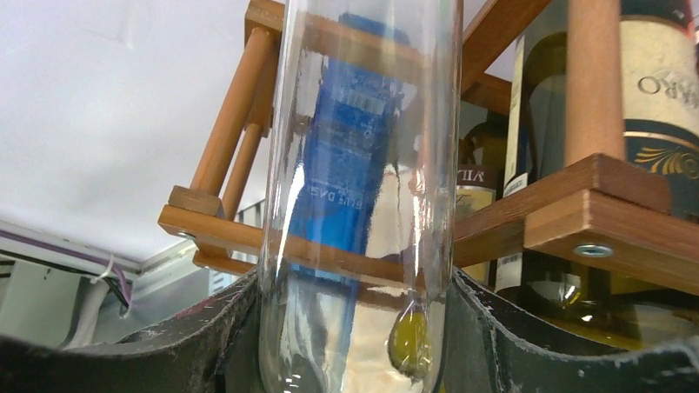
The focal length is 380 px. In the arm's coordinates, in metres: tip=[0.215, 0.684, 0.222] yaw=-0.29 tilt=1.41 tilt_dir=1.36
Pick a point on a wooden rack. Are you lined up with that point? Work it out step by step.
Wooden rack: pixel (597, 204)
Where the gripper would land if lowered straight down: (358, 263)
Gap right in the picture ≈ 0.079 m
Gap up in the picture ≈ -0.018 m (measured in the arm's xy plane; from this camera angle, the point appears above the landing spot)
Picture right, in the arm's axes = (cos(yaw), sin(yaw)) = (cos(-0.29), sin(-0.29)) = (0.958, -0.286)
Picture up, in the arm's axes = (-sin(yaw), cos(yaw)) = (0.286, 0.958)
Move = gap right * picture right + gap up * picture up = 0.079 * (0.958, -0.286) + (-0.018) * (0.286, 0.958) = (0.071, -0.040) m
Goal = tip + move = (0.215, 0.684) + (0.071, -0.040) = (0.286, 0.644) m
Distance to move = sqrt(0.071^2 + (-0.040)^2) = 0.081 m
Lined up (within 0.02 m)? 0.081 >= 0.02, so no
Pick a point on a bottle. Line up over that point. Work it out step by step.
Bottle: pixel (622, 312)
Where the gripper would land if lowered straight down: (358, 263)
Gap right in the picture ≈ 0.085 m
Gap up in the picture ≈ -0.026 m
Picture right, in the arm's axes = (cos(yaw), sin(yaw)) = (cos(-0.29), sin(-0.29)) = (0.958, -0.286)
Picture up, in the arm's axes = (-sin(yaw), cos(yaw)) = (0.286, 0.958)
Move = gap right * picture right + gap up * picture up = 0.085 * (0.958, -0.286) + (-0.026) * (0.286, 0.958) = (0.074, -0.049) m
Goal = tip + move = (0.215, 0.684) + (0.074, -0.049) = (0.289, 0.635) m
Distance to move = sqrt(0.074^2 + (-0.049)^2) = 0.089 m
Lined up to begin with (within 0.02 m)? 0.089 >= 0.02, so no
